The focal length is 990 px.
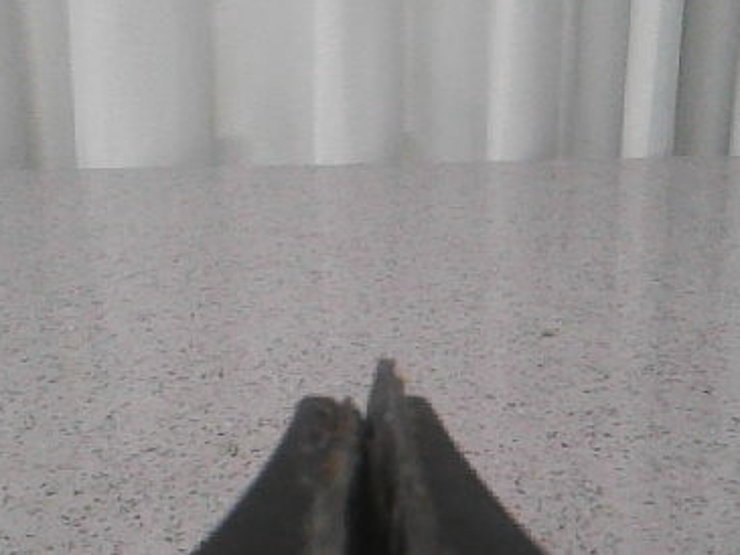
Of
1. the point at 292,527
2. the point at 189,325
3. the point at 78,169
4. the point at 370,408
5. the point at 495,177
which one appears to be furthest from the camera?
the point at 78,169

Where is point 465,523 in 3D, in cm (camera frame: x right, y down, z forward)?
(0.8, 2.2, 8.9)

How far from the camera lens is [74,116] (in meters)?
0.745

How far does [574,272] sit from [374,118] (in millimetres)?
283

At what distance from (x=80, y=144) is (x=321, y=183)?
0.628 feet

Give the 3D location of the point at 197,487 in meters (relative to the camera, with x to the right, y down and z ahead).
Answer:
(-0.055, 0.066, 0.319)

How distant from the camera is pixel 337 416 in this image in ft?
0.372

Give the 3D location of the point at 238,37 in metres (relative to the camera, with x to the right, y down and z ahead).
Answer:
(-0.099, -0.180, 0.738)

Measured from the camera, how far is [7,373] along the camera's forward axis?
1.325ft

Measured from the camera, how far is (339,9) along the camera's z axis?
2.328 ft

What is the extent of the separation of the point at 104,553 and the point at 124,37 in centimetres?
50.4

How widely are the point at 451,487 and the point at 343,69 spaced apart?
25.75 inches

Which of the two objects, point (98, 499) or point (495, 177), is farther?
point (495, 177)

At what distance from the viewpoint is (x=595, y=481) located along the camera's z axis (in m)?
0.319

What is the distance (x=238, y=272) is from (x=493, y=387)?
7.22 inches

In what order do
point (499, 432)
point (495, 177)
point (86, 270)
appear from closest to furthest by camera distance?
point (499, 432) → point (86, 270) → point (495, 177)

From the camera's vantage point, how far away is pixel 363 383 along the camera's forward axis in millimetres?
387

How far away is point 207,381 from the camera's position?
39.1 centimetres

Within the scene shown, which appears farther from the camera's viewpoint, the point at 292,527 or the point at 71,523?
the point at 71,523

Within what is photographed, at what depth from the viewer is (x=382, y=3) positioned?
721 millimetres

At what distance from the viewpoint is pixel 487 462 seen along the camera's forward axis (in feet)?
1.085

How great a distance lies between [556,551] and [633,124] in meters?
0.527

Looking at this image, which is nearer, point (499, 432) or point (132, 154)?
point (499, 432)
